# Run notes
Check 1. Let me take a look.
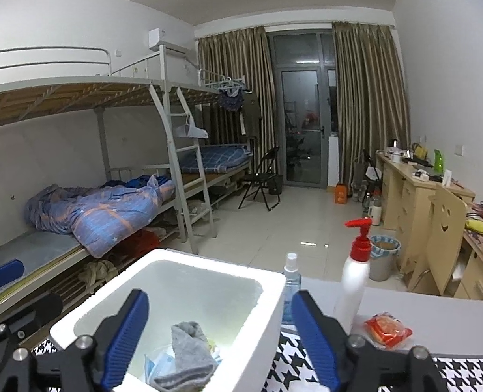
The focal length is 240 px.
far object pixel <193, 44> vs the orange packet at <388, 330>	pixel <193, 44>
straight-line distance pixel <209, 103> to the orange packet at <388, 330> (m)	4.19
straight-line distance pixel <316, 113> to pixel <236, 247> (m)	2.63
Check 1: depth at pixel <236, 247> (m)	2.14
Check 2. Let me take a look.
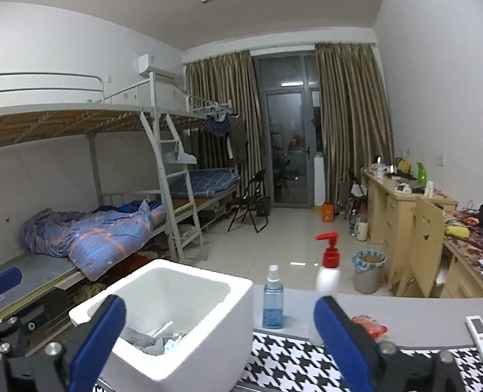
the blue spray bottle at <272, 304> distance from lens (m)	0.40
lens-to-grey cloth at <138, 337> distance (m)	0.27
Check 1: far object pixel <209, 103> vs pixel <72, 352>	pixel <209, 103>
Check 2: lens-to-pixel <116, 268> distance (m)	1.73
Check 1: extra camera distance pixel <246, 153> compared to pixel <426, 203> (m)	2.36
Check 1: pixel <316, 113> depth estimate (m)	3.60
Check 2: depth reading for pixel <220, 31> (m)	3.38
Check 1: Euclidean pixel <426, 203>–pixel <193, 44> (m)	4.24
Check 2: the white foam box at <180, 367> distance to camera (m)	0.16
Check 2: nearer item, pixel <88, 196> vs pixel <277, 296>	pixel <277, 296>
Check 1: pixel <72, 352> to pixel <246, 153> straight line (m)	3.69
